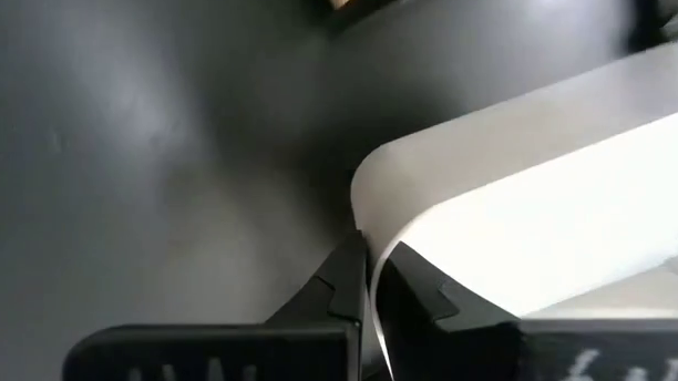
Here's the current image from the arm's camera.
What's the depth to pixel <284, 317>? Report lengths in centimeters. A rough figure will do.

About 6 centimeters from the camera.

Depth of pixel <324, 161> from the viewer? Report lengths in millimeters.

Pixel <324, 161> sits about 236 millimeters away.

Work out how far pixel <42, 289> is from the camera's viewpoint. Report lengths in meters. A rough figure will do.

Maybe 0.21 meters.

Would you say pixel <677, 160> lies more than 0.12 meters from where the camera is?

yes

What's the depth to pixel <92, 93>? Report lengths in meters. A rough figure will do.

Pixel <92, 93> sits about 0.19 meters away.

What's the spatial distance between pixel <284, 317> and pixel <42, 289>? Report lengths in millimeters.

That's roughly 221 millimeters.

